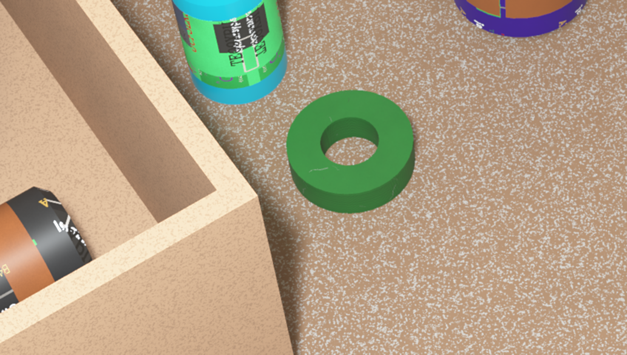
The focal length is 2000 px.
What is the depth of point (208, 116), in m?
1.13
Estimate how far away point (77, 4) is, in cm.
96.5
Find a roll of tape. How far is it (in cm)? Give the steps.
Location: (356, 179)
Edge pixels: (289, 164), (413, 139)
Size in the image = √((413 - 289)² + (164 - 139)²) = 126 px
Actual size ≈ 6.8 cm
Distance from the camera = focal length × actual size / size in the image = 2000 × 6.8 / 126 = 107.9 cm
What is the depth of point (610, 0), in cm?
114.4
